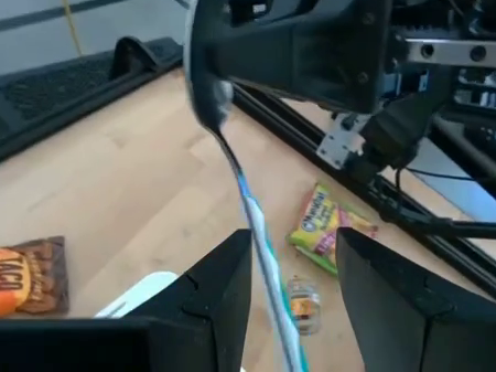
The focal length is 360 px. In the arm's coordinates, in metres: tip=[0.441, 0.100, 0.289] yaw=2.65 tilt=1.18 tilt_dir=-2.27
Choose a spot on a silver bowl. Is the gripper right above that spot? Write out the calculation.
Silver bowl: pixel (206, 85)
Spot straight below the gripper: below the picture
Gap right in the picture ≈ -0.036 m
Gap up in the picture ≈ 0.054 m
Picture right, in the arm's axes = (cos(yaw), sin(yaw)) = (cos(2.65), sin(2.65)) = (-0.882, 0.472)
Picture up, in the arm's axes = (-sin(yaw), cos(yaw)) = (-0.472, -0.882)
Move = gap right × picture right + gap up × picture up = -0.036 × (-0.882, 0.472) + 0.054 × (-0.472, -0.882) = (0.006, -0.065) m
Goal = tip + move = (0.441, 0.100) + (0.006, -0.065) = (0.447, 0.035) m
Length of the move = √(0.006² + (-0.065)²) = 0.065 m
Lined up (within 0.02 m)? 0.065 ≥ 0.02, so no
